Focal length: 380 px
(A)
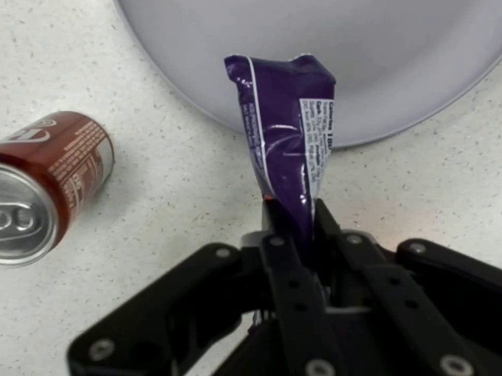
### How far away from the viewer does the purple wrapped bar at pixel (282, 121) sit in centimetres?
14.3

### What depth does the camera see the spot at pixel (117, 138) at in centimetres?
26.1

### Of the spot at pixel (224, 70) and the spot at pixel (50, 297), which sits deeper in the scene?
spot at pixel (50, 297)

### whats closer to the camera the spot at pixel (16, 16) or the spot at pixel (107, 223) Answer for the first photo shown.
spot at pixel (16, 16)

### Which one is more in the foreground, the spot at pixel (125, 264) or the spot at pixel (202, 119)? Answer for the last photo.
spot at pixel (202, 119)

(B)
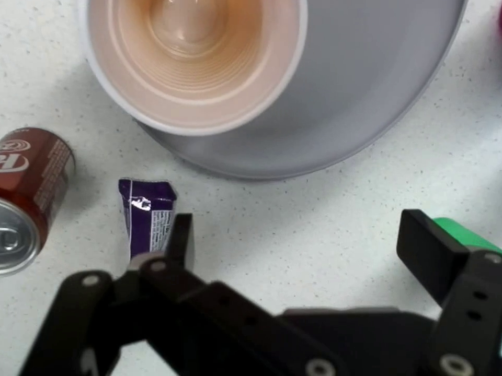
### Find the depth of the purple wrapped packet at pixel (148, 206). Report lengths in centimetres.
30.4

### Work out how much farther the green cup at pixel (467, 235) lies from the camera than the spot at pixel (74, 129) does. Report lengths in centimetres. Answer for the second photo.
9.6

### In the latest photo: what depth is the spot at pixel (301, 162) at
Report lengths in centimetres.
32.5

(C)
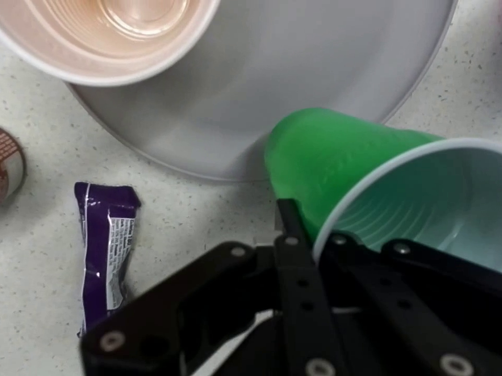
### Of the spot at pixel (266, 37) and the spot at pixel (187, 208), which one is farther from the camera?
spot at pixel (187, 208)

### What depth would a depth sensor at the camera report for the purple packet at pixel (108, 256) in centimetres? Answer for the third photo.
26.6

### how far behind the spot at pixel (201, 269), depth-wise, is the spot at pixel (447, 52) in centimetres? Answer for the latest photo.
17.2

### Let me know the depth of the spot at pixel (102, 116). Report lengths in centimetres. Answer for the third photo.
24.6

